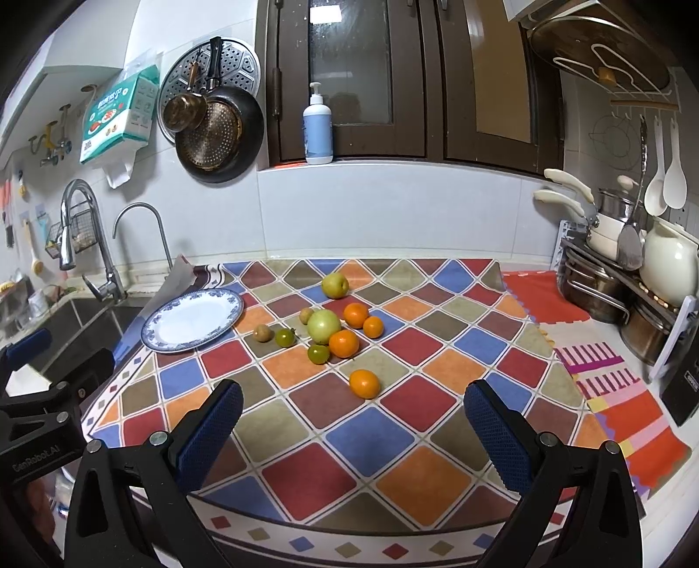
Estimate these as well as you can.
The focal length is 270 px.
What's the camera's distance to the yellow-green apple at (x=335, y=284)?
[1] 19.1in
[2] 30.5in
1
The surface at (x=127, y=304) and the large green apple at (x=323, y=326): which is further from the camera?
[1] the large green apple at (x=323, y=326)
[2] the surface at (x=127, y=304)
2
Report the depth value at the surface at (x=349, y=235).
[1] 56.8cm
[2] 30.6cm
1
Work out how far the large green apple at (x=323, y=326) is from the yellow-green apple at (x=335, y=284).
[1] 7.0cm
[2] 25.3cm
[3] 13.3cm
3
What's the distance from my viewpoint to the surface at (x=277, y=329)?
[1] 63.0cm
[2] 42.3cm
2
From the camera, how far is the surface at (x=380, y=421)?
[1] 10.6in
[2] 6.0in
1
